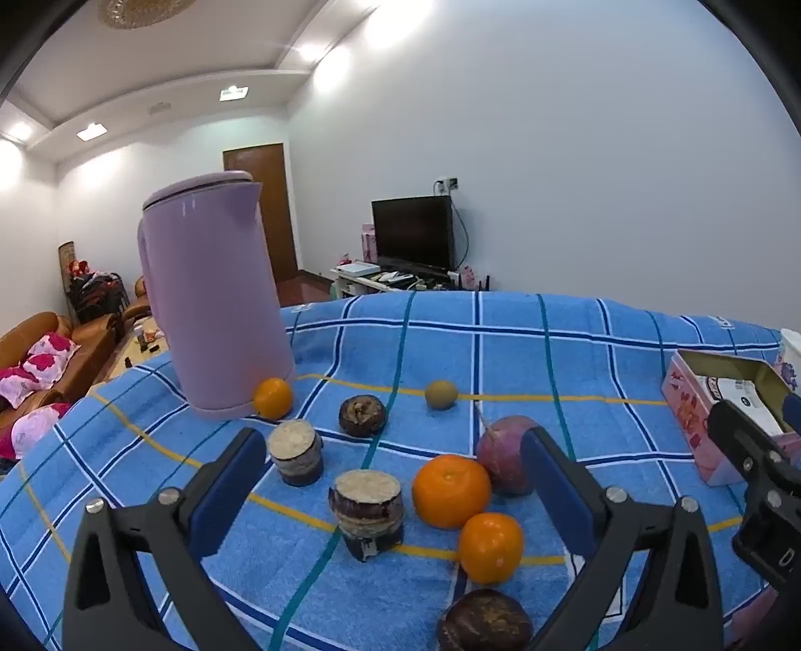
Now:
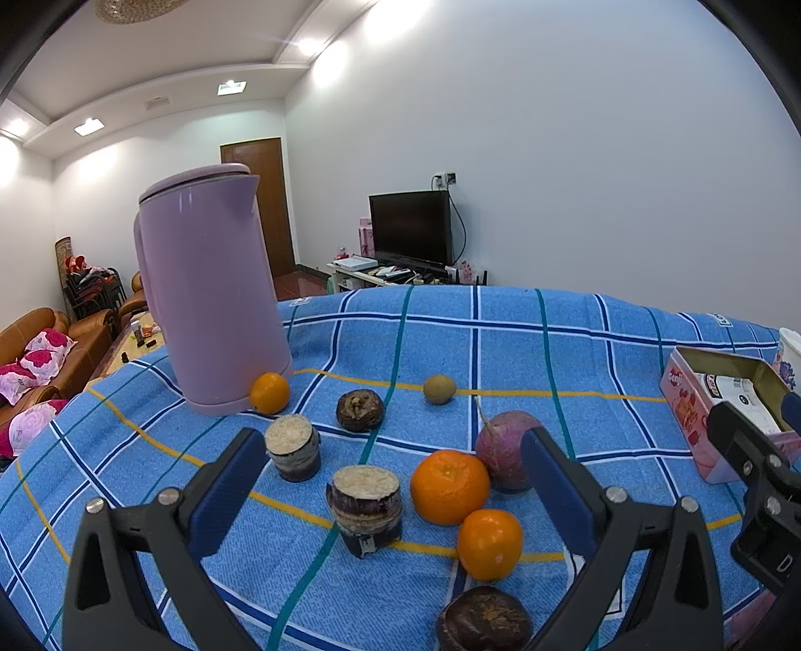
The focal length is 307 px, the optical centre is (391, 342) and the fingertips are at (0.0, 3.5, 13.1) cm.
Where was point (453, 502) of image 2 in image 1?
[454, 505]
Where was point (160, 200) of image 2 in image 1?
[164, 206]
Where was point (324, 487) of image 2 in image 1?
[326, 491]
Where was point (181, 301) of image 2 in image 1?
[189, 306]
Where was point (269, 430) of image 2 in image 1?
[272, 435]
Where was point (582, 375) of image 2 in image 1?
[584, 379]
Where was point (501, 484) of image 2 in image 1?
[502, 489]
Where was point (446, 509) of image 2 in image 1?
[447, 513]
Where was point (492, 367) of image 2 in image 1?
[494, 372]
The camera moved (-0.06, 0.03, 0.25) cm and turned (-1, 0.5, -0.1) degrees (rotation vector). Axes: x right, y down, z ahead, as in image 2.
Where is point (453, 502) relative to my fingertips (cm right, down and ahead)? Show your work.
Match in image 1: (454, 505)
Lens distortion: too large to triangulate
Estimated depth ≈ 14.6 cm
Right of the camera ≈ 3.3 cm
Down from the camera ≈ 8.5 cm
From the fingertips = (right, down, depth) - fingertips = (3.3, 8.5, 14.6) - (0.0, 3.5, 13.1) = (3.3, 5.0, 1.5) cm
Between the fingers? no
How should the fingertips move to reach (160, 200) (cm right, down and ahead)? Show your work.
Match in image 1: (164, 206)
Lens distortion: too large to triangulate
Estimated depth ≈ 18.1 cm
Right of the camera ≈ -19.4 cm
Down from the camera ≈ -11.9 cm
From the fingertips = (right, down, depth) - fingertips = (-19.4, -11.9, 18.1) - (0.0, 3.5, 13.1) = (-19.4, -15.4, 5.0) cm
Between the fingers? no
